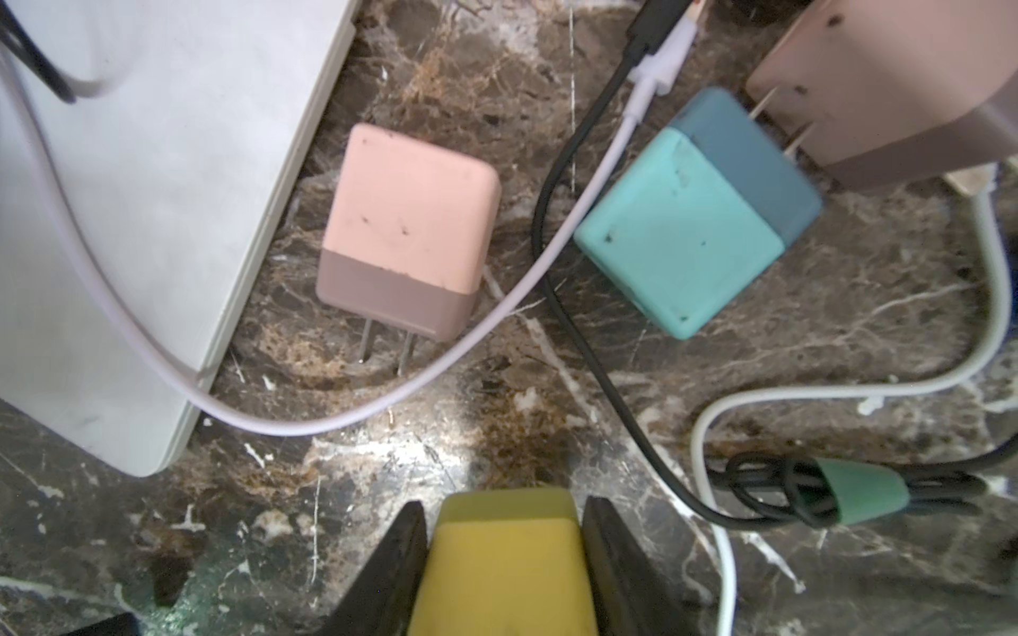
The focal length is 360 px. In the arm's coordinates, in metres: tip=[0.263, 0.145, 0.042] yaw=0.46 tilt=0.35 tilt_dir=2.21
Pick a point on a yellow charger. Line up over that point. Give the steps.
Yellow charger: pixel (505, 573)
Spot straight below the gripper: (509, 519)
Gap right in the image ~ 0.000 m
Gap up in the image ~ 0.001 m
Image right, in the arm's axes = (cos(yaw), sin(yaw)) = (cos(0.46), sin(0.46)) = (0.896, 0.444)
Image up, in the arm's axes = (-sin(yaw), cos(yaw)) = (-0.444, 0.896)
Move = gap right * image right + gap up * image up = 0.000 * (0.896, 0.444) + 0.001 * (-0.444, 0.896) = (0.000, 0.001) m
New position = tip + move = (0.263, 0.145) + (0.000, 0.001) = (0.263, 0.146) m
Distance to move = sqrt(0.000**2 + 0.001**2) = 0.001 m
Lined up before the move (within 0.02 m)? 0.001 < 0.02, so yes
